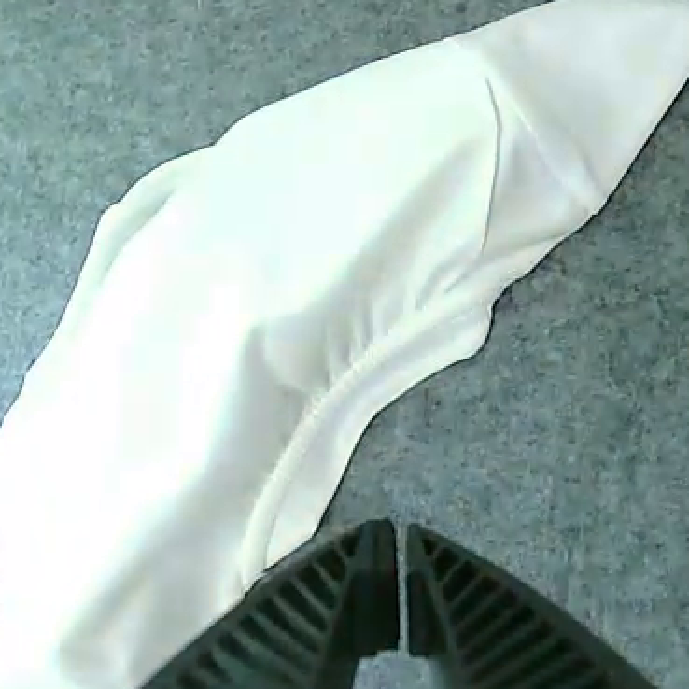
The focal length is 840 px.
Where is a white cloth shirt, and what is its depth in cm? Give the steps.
Location: (301, 267)
Opposite edges: (129, 192), (374, 413)
Size in pixels = sqrt((374 - 129)^2 + (413 - 192)^2) = 330 px
Real size ≈ 11.8 cm
Distance from the camera = focal length * real size / size in pixels = 840 * 11.8 / 330 = 30.0 cm
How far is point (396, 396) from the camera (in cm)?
32.1
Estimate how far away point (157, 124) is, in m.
0.361
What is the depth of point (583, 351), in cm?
30.9
